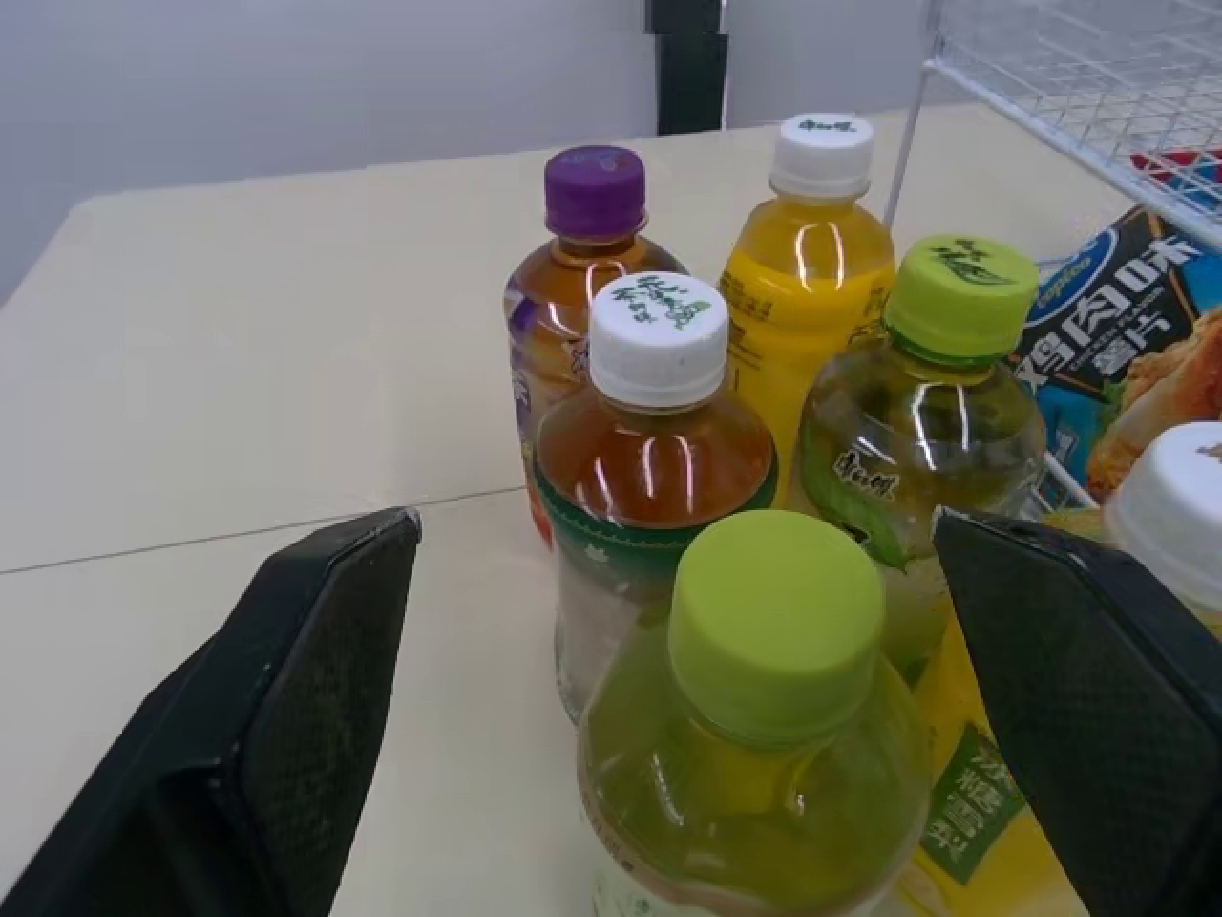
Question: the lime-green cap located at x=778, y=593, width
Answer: 1.1 inches

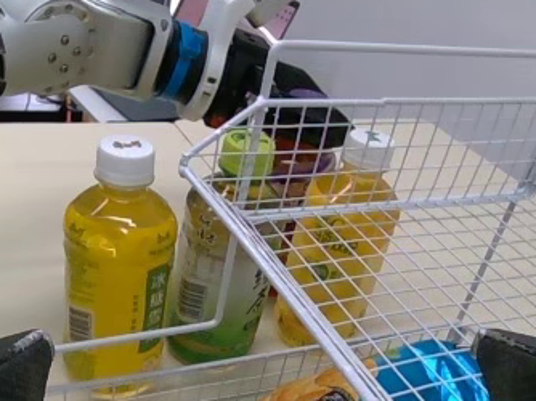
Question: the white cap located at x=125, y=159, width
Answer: 1.2 inches

